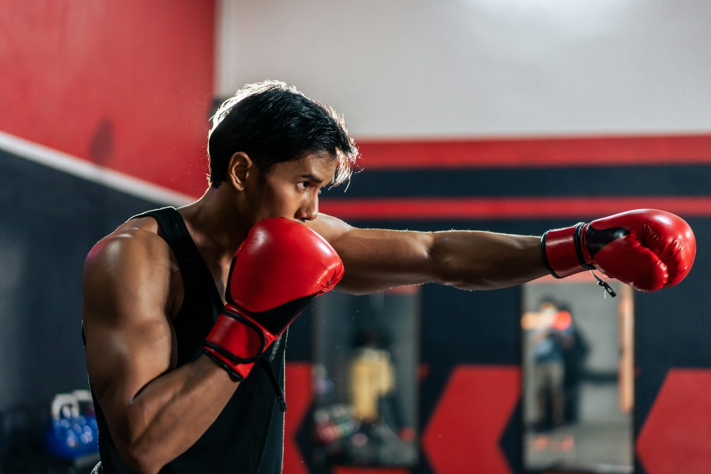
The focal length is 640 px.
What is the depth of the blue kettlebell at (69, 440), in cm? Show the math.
Endpoints: (65, 393), (63, 457)
True size ~ 28.1 cm
Size in the image = sqrt((65 - 63)**2 + (457 - 393)**2) = 64 px
Distance from the camera = focal length * true size / size in the image = 640 * 28.1 / 64 = 281.0 cm
